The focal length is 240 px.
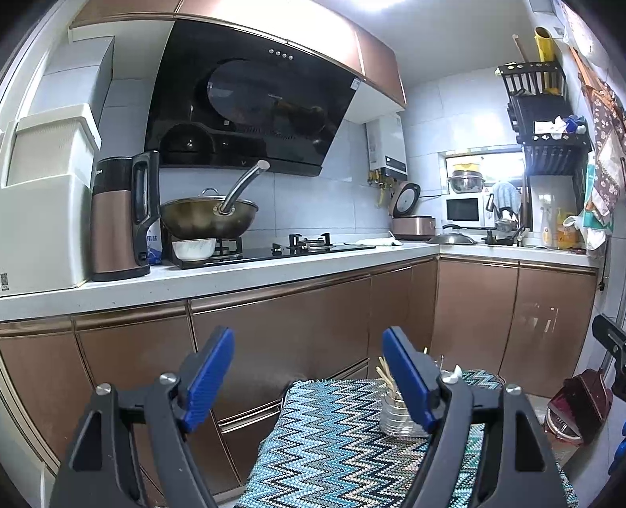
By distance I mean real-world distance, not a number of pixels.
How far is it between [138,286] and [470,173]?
1.880m

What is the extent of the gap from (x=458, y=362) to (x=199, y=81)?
1734 millimetres

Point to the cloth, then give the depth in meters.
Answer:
[332,445], 0.371 meters

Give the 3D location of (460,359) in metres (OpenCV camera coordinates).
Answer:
(0.799, 0.560, 1.046)

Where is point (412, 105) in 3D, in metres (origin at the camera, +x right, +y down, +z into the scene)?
(0.850, -1.278, 1.676)

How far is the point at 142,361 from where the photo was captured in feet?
1.183

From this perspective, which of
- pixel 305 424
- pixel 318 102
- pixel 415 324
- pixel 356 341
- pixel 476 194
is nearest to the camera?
pixel 305 424

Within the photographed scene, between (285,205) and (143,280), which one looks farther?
(285,205)

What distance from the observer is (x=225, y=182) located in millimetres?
1026

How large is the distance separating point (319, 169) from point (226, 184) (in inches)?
20.07

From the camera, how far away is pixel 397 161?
1.629 metres

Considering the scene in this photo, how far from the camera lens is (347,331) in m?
0.730

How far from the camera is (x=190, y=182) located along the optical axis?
92.3 cm

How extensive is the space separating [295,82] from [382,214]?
1.185m

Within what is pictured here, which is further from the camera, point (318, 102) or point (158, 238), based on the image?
point (318, 102)

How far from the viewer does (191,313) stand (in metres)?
0.433

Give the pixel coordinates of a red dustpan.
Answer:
(578,405)

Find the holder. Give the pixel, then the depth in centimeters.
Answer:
[397,414], 36.7 centimeters

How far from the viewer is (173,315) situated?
40.8cm

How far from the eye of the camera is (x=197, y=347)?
437 mm
